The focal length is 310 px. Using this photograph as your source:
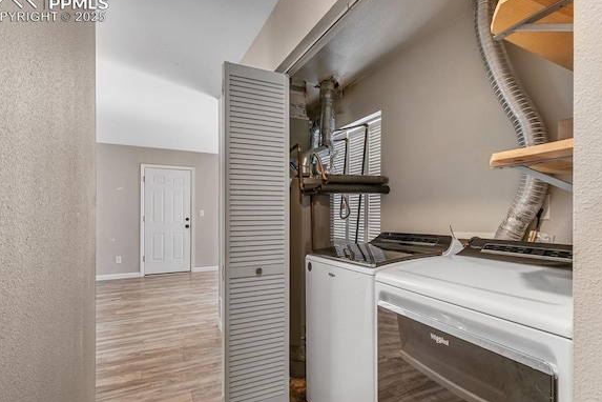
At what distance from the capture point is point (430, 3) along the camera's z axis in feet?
5.67

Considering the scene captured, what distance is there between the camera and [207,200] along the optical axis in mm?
6082

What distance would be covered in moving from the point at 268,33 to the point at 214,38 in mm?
477

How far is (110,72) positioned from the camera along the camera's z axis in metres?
2.76

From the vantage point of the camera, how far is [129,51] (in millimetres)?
2412

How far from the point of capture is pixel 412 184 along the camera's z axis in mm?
2155

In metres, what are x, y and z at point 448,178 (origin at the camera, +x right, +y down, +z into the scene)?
(0.93, -0.14, 1.90)

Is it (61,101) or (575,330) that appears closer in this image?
(575,330)

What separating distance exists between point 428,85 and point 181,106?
9.06ft

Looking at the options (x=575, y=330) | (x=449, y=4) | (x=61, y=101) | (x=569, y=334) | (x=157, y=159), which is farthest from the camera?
(x=157, y=159)

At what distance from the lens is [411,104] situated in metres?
2.19

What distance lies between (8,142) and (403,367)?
138 centimetres

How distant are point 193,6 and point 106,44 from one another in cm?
86

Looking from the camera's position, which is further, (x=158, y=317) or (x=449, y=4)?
(x=158, y=317)

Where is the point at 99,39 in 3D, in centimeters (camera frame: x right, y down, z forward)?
(-140, -112, 224)

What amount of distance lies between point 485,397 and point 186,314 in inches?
132

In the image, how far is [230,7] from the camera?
194 centimetres

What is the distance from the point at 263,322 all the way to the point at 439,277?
104cm

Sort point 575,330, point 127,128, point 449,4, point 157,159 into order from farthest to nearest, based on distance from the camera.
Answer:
point 157,159
point 127,128
point 449,4
point 575,330

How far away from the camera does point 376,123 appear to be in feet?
8.50

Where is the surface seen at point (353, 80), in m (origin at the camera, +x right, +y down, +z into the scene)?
(0.47, -1.07, 2.76)

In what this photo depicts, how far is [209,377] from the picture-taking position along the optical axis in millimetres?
2215

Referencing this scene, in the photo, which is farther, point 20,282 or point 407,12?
point 407,12
